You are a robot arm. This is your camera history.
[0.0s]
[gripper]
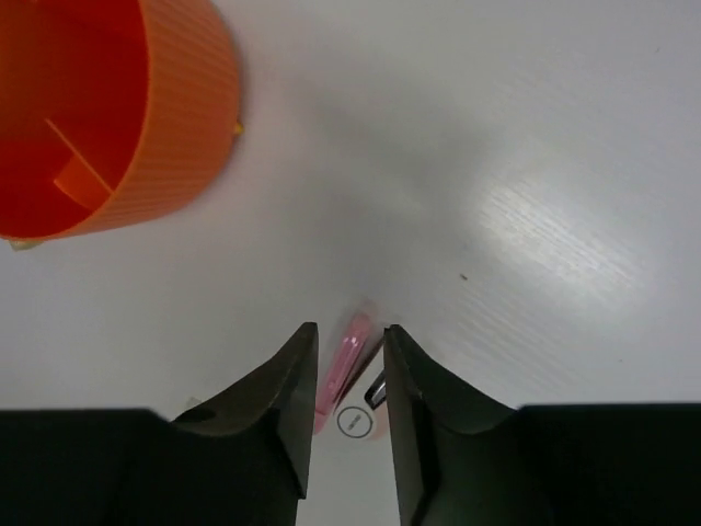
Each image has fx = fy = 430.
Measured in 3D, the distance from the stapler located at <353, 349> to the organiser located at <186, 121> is 15.0 centimeters.
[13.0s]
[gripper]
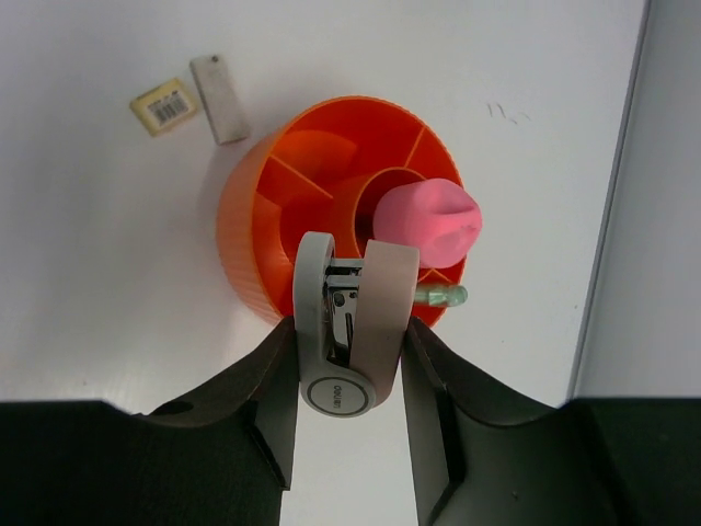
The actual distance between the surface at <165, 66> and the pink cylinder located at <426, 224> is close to 20.0 centimeters.
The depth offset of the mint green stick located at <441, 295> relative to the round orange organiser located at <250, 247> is 5.6 centimeters.
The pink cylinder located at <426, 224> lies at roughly 19.0 centimeters from the camera.
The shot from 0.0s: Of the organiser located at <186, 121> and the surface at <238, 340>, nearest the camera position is the organiser located at <186, 121>.
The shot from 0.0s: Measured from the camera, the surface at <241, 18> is 24.9 centimeters away.
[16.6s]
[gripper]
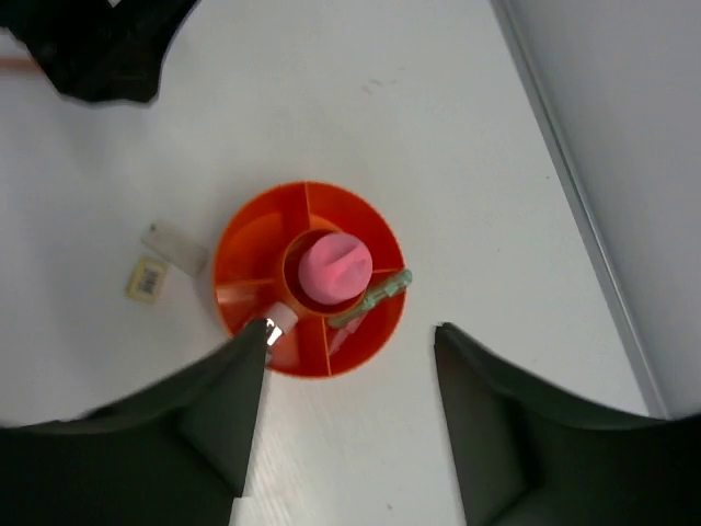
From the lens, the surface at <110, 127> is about 37.2 centimeters away.
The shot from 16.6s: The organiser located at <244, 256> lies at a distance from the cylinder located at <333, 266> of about 13.7 centimeters.
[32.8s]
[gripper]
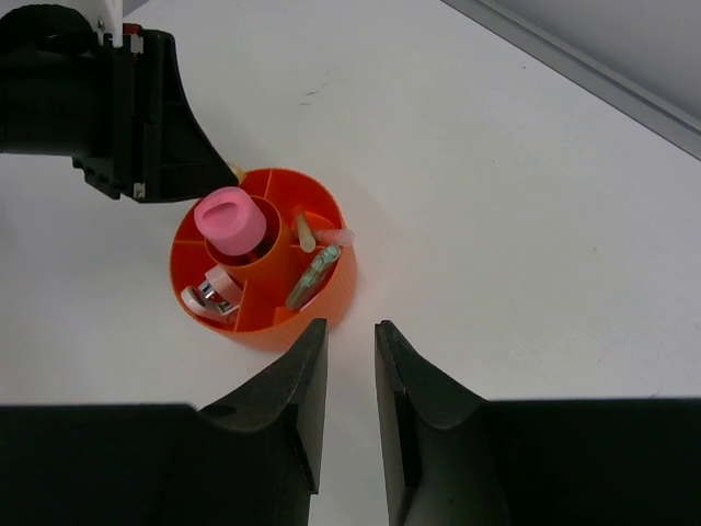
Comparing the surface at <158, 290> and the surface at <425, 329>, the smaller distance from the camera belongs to the surface at <425, 329>.
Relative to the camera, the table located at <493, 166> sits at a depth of 44.9 centimeters.
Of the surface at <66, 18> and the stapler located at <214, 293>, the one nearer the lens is the surface at <66, 18>.
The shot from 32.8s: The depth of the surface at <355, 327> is 40.4 centimeters.
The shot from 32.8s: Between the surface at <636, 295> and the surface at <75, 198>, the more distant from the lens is the surface at <75, 198>.
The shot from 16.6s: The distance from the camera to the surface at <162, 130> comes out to 38.9 centimeters.
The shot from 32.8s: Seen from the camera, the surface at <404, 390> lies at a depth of 8.7 centimeters.
